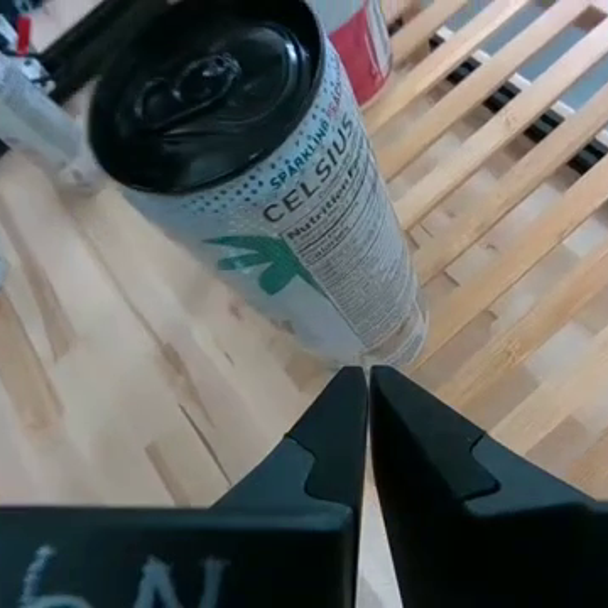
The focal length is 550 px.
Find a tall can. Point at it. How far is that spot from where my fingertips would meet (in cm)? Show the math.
Where the fingertips would meet: at (376, 395), depth ≈ 10.9 cm
Tall can: at (230, 142), depth ≈ 10.8 cm
Ahead = object depth − fingertip depth = 10.8 − 10.9 = -0.1 cm
Right of the fingertips ≈ -2.9 cm
Down from the fingertips ≈ -5.0 cm
Straight-line distance = √(ahead² + right² + down²) = √((-0.1)² + (-2.9)² + (-5.0)²) = 5.8 cm
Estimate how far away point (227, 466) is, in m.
0.419
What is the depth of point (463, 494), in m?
0.060
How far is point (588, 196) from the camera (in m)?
0.240
